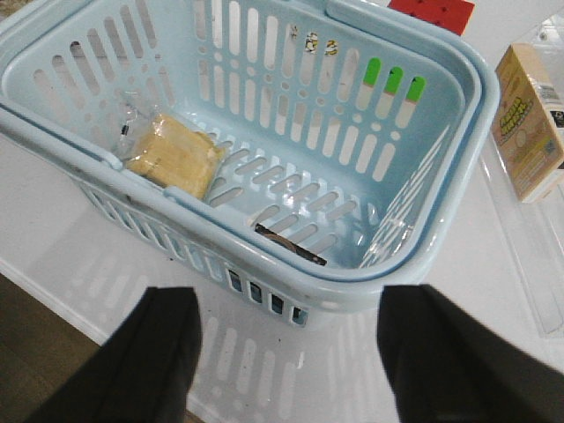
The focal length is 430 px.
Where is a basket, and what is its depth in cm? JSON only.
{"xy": [351, 109], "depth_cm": 39.2}
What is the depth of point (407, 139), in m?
0.378
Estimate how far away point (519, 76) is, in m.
0.461
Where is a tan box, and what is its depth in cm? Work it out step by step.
Position in the image: (527, 128)
Opposite edges: (528, 44), (528, 202)
Span in pixels = 202 − 44 = 158 px
Real span ≈ 17.2 cm
Distance from the camera = focal length × real span / span in pixels = 430 × 17.2 / 158 = 46.8 cm
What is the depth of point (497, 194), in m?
0.474
